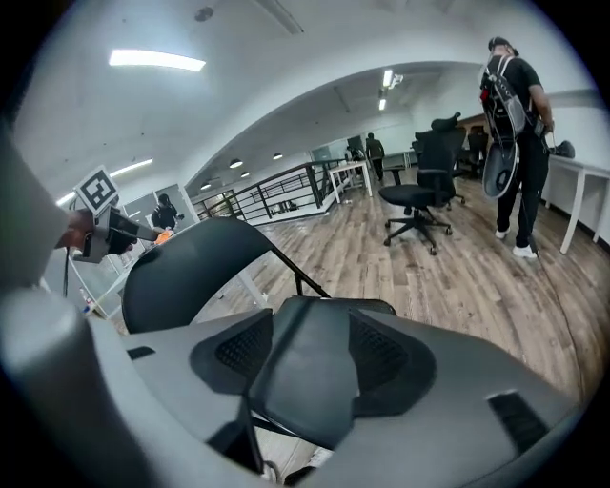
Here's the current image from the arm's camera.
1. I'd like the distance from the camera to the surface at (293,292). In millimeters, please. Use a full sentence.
The photo places the surface at (293,292) at a depth of 1127 millimetres.
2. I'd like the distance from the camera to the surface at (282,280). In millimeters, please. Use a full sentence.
The photo places the surface at (282,280) at a depth of 1310 millimetres.
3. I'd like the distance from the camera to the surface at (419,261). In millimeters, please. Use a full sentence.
The photo places the surface at (419,261) at a depth of 914 millimetres.
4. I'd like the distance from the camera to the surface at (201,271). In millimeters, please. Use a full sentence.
The photo places the surface at (201,271) at a depth of 302 millimetres.
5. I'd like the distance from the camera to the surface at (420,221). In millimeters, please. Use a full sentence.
The photo places the surface at (420,221) at a depth of 1106 millimetres.
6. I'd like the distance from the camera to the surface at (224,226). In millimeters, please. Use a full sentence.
The photo places the surface at (224,226) at a depth of 386 millimetres.
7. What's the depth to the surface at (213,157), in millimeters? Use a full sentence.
From where the picture was taken, the surface at (213,157) is about 3252 millimetres away.
